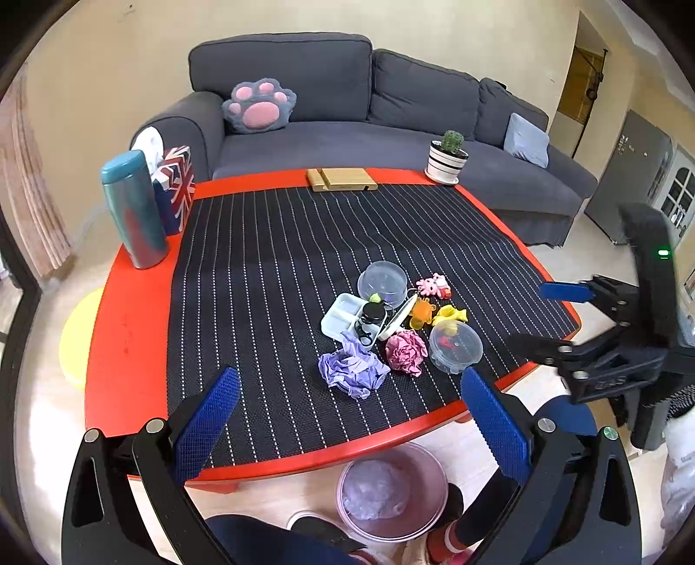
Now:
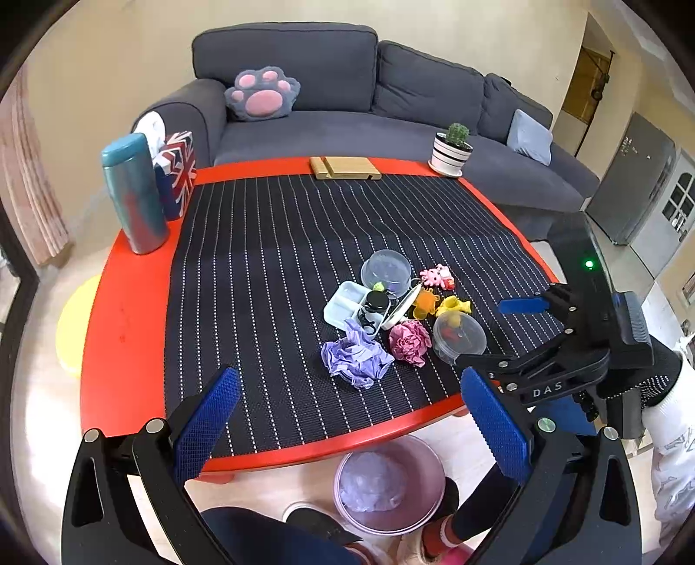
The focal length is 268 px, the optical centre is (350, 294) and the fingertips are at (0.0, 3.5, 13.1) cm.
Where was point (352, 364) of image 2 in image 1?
[348, 375]
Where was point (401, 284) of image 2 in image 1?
[397, 295]
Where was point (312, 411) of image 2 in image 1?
[310, 421]
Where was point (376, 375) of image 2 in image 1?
[372, 385]
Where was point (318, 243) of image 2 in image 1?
[315, 256]
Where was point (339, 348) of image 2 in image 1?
[336, 360]
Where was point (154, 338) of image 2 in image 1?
[157, 350]
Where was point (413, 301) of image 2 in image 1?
[409, 311]
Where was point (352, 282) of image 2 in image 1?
[349, 294]
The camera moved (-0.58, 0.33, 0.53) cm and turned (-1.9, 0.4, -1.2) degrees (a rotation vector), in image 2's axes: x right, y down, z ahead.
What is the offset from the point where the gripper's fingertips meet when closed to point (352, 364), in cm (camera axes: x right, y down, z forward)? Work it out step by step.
Same point in image 1: (348, 375)
Lens distortion: small
Corrected for the turn = (348, 375) rotated by (1.9, -0.4, 1.2) degrees = (345, 365)
Shift in x = 345 - 352 = -7 px, too small to triangulate
Estimated depth: about 21.0 cm
Right of the camera = (x - centre x) * depth / focal length = (352 - 350) * 21.0 / 268 = 0.2 cm
Down from the camera = (y - centre y) * depth / focal length = (364 - 294) * 21.0 / 268 = 5.5 cm
Offset = (right, down, depth) - fingertips = (0.2, 5.5, 21.0) - (0.0, 3.5, 13.1) = (0.2, 2.0, 7.9) cm
Would closing now pinch that exact spot? no
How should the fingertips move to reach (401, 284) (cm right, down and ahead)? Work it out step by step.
Same point in image 1: (397, 295)
Lens distortion: small
Corrected for the turn = (397, 295) rotated by (1.9, -0.4, 1.2) degrees = (395, 287)
Shift in x = 395 - 401 = -6 px, too small to triangulate
Estimated depth: about 29.6 cm
Right of the camera = (x - centre x) * depth / focal length = (401 - 350) * 29.6 / 268 = 5.6 cm
Down from the camera = (y - centre y) * depth / focal length = (284 - 294) * 29.6 / 268 = -1.1 cm
Offset = (right, down, depth) - fingertips = (5.6, -1.1, 29.6) - (0.0, 3.5, 13.1) = (5.6, -4.6, 16.5) cm
Would closing now pinch that exact spot? no
